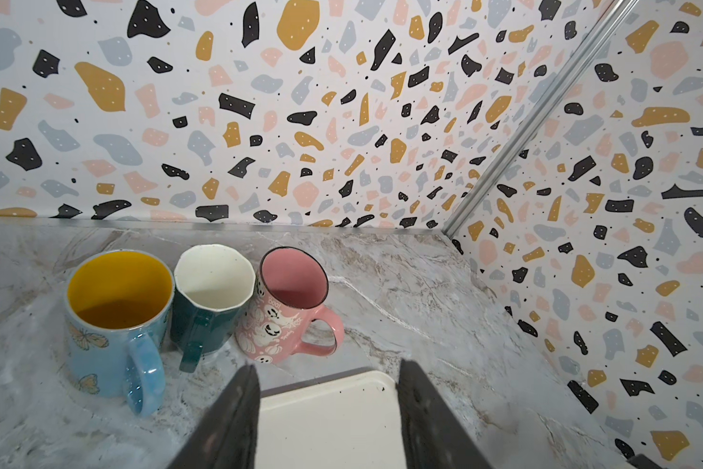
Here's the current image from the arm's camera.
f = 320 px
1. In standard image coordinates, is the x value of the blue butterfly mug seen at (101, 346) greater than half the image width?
No.
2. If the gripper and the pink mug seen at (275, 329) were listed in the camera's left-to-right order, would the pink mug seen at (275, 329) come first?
Yes.
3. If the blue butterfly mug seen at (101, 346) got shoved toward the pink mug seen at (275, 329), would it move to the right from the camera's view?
Yes.
